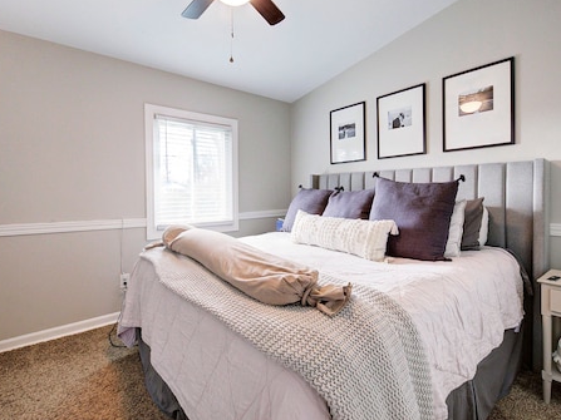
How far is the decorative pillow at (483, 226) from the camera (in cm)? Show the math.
Opposite edges: (486, 207), (481, 247)
Actual size ≈ 27.5 cm
Apparent size = √((486 - 481)² + (247 - 207)²) = 40 px
Focal length ≈ 290 px
Depth = focal length × actual size / apparent size = 290 × 27.5 / 40 = 199.4 cm
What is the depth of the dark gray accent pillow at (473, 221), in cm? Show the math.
Opposite edges: (475, 198), (470, 250)
Actual size ≈ 34.8 cm
Apparent size = √((475 - 470)² + (250 - 198)²) = 52 px
Depth = focal length × actual size / apparent size = 290 × 34.8 / 52 = 194.1 cm
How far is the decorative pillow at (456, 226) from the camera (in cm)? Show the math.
Opposite edges: (462, 199), (451, 259)
Actual size ≈ 38.5 cm
Apparent size = √((462 - 451)² + (259 - 199)²) = 61 px
Depth = focal length × actual size / apparent size = 290 × 38.5 / 61 = 183.0 cm
